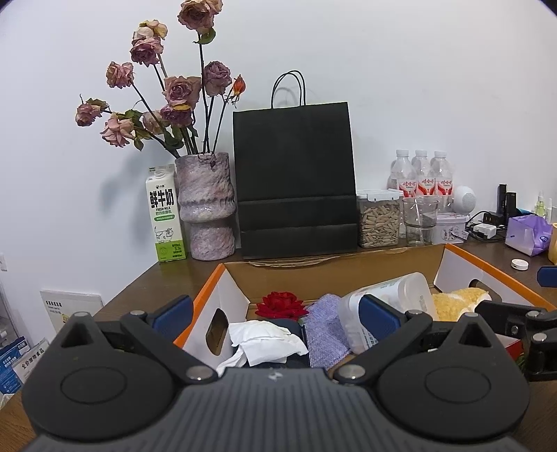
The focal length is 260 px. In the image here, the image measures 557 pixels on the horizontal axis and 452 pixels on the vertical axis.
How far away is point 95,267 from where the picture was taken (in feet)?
2.439

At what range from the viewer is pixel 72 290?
0.777 metres

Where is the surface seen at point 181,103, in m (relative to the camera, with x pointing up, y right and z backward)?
(0.241, -0.178, -0.421)

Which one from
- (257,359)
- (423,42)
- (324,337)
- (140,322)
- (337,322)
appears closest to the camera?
(140,322)

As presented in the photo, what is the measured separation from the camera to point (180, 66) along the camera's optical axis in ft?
1.925

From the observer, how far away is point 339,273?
1.134ft

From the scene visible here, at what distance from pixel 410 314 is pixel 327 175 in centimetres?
46.9

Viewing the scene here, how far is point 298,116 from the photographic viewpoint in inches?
20.44

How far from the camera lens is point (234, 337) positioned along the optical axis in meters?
0.208

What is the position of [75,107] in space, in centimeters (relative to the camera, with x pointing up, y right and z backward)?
(43.1, -69.2, -61.3)

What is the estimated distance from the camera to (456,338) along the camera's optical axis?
0.216ft

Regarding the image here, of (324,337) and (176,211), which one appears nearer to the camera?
(324,337)

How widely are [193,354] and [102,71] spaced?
89.8cm

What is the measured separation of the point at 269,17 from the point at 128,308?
78.3cm

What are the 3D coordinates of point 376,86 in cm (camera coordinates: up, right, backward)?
(39.4, 26.8, -58.3)

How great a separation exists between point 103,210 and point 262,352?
75.8cm

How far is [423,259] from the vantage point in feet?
1.106

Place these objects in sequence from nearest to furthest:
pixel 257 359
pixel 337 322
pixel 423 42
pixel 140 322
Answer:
pixel 140 322 < pixel 257 359 < pixel 337 322 < pixel 423 42

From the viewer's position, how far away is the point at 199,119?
1.888 feet

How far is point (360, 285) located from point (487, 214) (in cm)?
61.2

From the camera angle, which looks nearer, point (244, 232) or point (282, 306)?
point (282, 306)

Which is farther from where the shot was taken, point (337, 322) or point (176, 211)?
point (176, 211)

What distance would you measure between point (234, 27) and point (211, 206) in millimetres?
515
